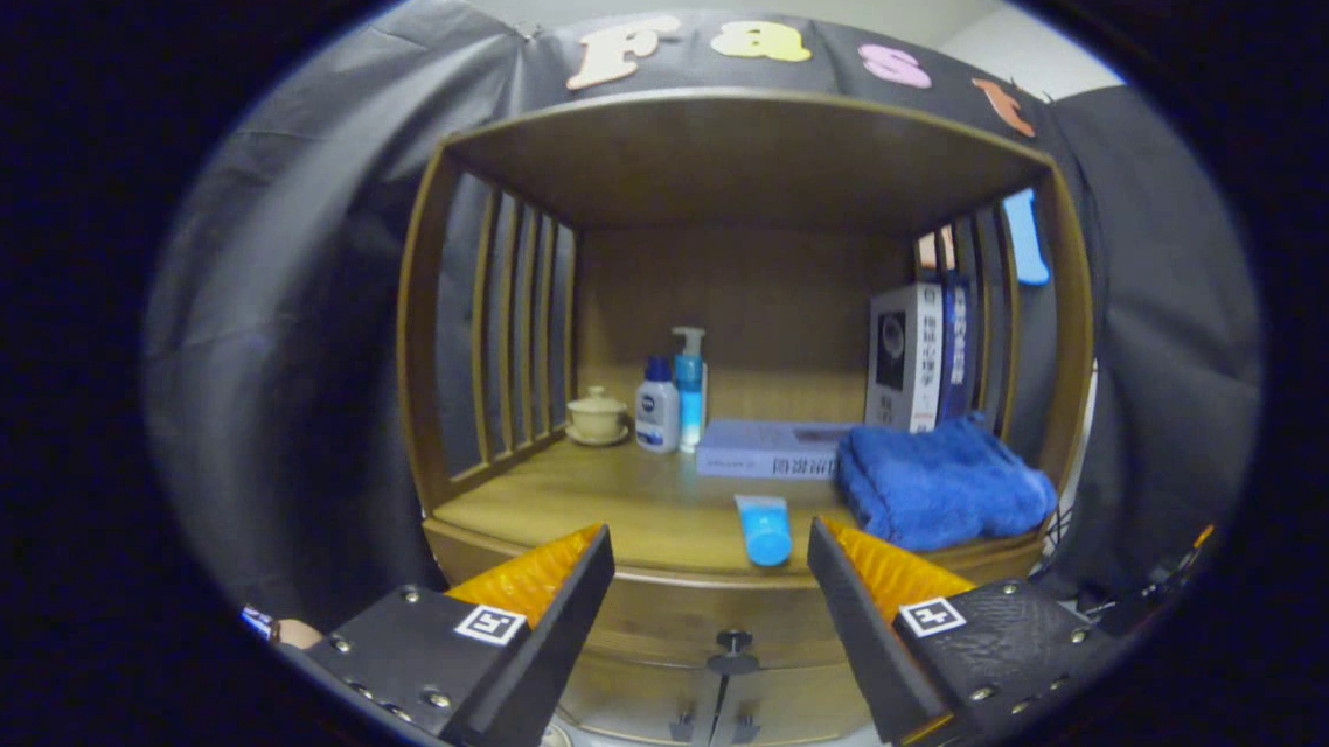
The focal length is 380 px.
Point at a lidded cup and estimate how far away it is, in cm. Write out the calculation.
Position in the image: (597, 414)
Edge pixels: (566, 416), (628, 416)
Size in pixels = 628 − 566 = 62 px
True size ≈ 8.7 cm
Depth = focal length × true size / size in pixels = 380 × 8.7 / 62 = 53.3 cm
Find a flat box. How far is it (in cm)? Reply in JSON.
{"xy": [771, 448], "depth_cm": 42.3}
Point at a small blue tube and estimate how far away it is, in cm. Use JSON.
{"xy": [764, 529], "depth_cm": 23.5}
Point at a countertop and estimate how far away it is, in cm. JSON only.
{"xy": [611, 498], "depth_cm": 34.4}
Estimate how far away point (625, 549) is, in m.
0.256
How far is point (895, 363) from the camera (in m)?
0.452
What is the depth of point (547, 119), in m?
0.215
